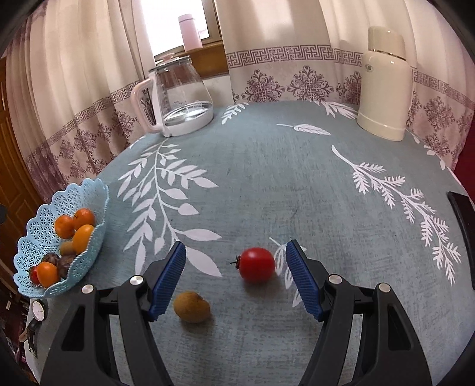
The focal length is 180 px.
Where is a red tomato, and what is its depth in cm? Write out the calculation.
Location: (257, 264)
Edge pixels: (241, 277), (271, 253)
Size in the image = √((271 − 241)² + (277 − 253)²) = 38 px
Actual size ≈ 2.9 cm
Distance from the camera = focal length × actual size / size in the image = 180 × 2.9 / 38 = 13.7 cm
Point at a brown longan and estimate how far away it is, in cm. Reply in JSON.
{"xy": [191, 306], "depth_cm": 11.2}
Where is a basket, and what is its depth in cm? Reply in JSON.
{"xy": [89, 252], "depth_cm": 13.4}
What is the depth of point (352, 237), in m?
0.148
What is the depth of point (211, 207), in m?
0.212
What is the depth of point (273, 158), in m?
0.262
